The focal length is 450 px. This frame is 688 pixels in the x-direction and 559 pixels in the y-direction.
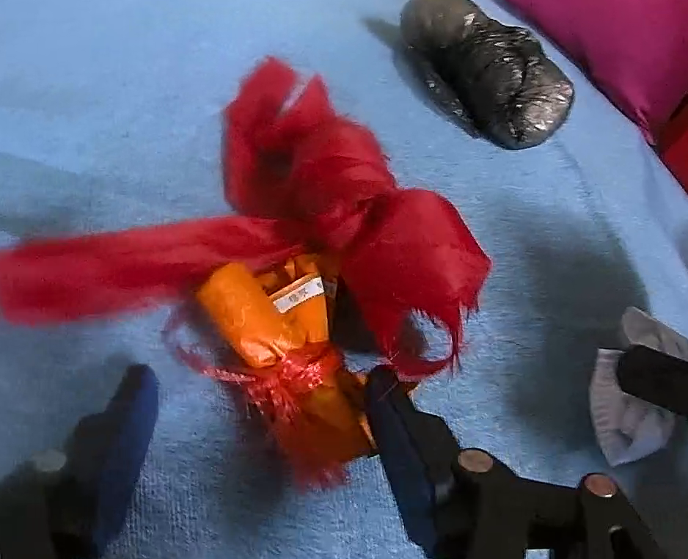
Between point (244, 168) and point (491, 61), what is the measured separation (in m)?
0.148

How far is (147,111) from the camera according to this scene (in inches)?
6.53

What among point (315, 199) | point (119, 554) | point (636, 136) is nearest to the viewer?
point (119, 554)

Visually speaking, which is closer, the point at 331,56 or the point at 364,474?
the point at 364,474

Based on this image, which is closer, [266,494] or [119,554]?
[119,554]

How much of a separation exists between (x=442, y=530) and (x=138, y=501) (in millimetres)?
78

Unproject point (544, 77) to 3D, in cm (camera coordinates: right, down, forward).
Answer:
(11.4, -10.6, 21.1)

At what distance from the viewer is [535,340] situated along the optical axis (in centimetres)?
17.5

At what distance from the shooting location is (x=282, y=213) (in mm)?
152

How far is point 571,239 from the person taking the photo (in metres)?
0.217

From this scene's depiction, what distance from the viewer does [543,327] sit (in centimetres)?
18.0

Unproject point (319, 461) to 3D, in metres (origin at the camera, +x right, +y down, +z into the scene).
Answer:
(-0.005, 0.049, 0.116)

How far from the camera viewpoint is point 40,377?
104 millimetres

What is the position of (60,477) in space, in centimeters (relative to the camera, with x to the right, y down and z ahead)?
(-4.9, 3.7, 6.3)

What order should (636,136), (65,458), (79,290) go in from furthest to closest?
(636,136)
(79,290)
(65,458)

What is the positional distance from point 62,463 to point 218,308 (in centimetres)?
5.9

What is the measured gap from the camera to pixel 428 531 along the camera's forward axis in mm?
73

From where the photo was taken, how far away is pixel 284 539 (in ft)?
0.358

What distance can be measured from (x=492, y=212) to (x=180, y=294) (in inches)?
5.72

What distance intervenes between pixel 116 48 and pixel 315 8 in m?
0.139

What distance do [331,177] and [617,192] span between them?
0.786 ft

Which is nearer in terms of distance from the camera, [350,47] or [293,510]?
[293,510]

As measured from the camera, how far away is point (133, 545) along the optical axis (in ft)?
0.306
